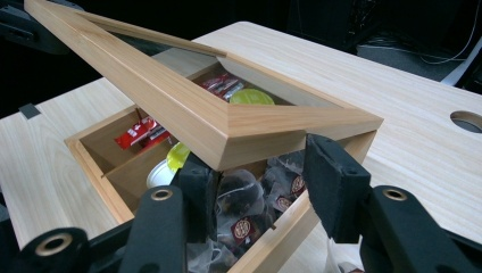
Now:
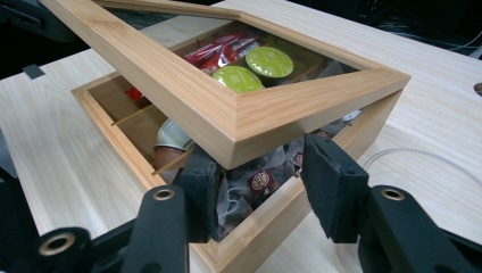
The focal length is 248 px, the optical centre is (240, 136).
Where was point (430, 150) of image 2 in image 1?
[409, 183]
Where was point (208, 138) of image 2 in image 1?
moved
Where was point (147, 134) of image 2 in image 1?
[136, 181]
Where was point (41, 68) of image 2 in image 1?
[37, 107]
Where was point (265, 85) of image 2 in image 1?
hidden
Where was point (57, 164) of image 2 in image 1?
[50, 208]
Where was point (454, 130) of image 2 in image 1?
[432, 161]
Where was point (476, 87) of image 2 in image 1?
[453, 115]
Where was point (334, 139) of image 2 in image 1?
hidden
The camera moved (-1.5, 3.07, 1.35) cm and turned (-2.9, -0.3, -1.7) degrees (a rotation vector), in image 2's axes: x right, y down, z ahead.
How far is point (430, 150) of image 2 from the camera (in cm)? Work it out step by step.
Match in image 1: (409, 183)
Lens distortion: small
Without the rotation = (409, 183) rotated by (2.9, 0.3, 1.7) degrees = (408, 175)
Shift in y = 175 - 150 = 25 px
Pixels from centre = 175 - 136 = 39 px
Depth = (focal length · move down - pixels from centre · move ahead) / shift = (248 · 3.07 - 39 · 1.35) / 25 = (761.36 - 52.65) / 25 = 708.71 / 25 = 28.3 cm
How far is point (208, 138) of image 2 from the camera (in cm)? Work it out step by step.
Match in image 1: it moved, so can't triangulate
Depth ≈ 8.3 cm
